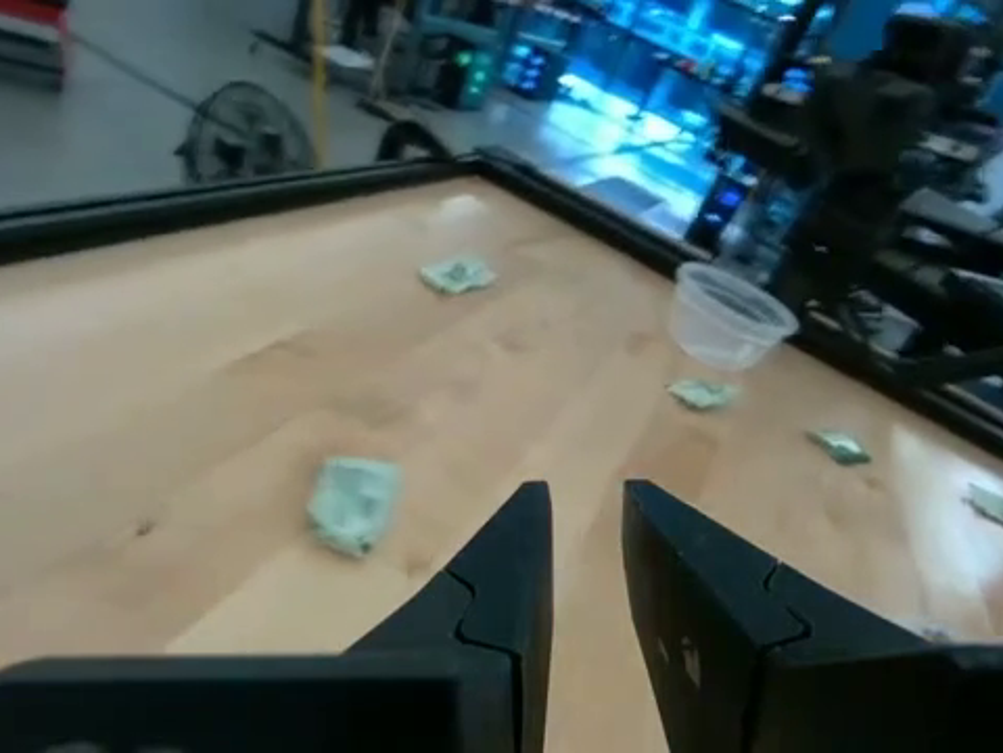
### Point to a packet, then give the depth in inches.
<354, 503>, 11.0 inches

